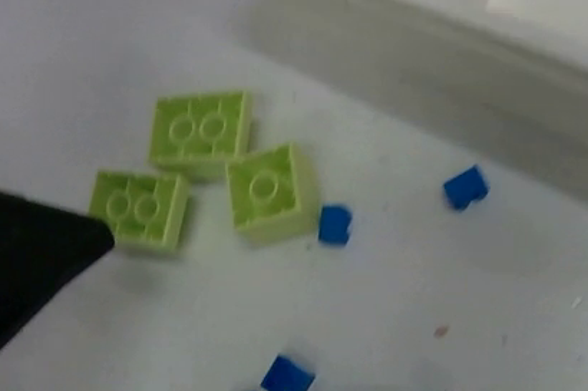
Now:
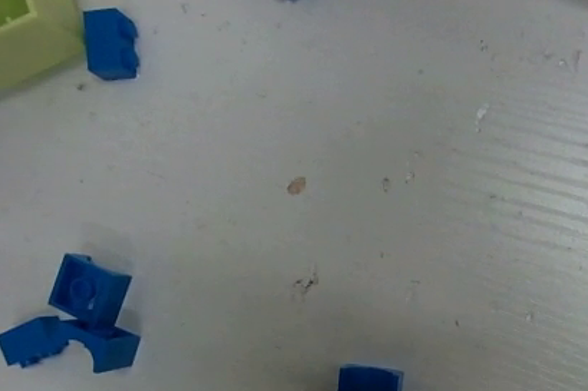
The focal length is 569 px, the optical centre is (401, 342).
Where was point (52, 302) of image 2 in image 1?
[263, 385]
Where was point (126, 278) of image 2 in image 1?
[312, 377]
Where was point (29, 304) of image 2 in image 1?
[244, 384]
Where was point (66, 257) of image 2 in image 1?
[278, 356]
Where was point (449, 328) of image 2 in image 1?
out of view
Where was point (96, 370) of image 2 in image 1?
out of view
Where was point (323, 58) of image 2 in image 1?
[472, 250]
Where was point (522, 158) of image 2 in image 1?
out of view
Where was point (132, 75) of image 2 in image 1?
[343, 245]
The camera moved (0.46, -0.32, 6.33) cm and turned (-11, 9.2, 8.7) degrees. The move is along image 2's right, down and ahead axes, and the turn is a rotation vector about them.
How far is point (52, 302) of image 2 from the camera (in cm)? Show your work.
Same point in image 1: (263, 385)
Lens distortion: small
With the camera's turn undone = (263, 385) rotated by (11, -9.2, -8.7) degrees = (162, 304)
Parallax in x = 162 - 52 = 110 px
Pixels from centre = 162 - 401 = -239 px
Depth = (focal length × move right - pixels from centre × move ahead) / parallax = (569 × 0.46 - (-239) × 6.33) / 110 = (261.74 - (-1512.87)) / 110 = 1774.61 / 110 = 16.1 cm
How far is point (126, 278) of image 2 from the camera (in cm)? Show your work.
Same point in image 1: (312, 377)
Lens distortion: small
With the camera's turn undone = (312, 377) rotated by (11, -9.2, -8.7) degrees = (213, 288)
Parallax in x = 213 - 126 = 87 px
Pixels from centre = 213 - 401 = -188 px
Depth = (focal length × move right - pixels from centre × move ahead) / parallax = (569 × 0.46 - (-188) × 6.33) / 87 = (261.74 - (-1190.04)) / 87 = 1451.78 / 87 = 16.7 cm
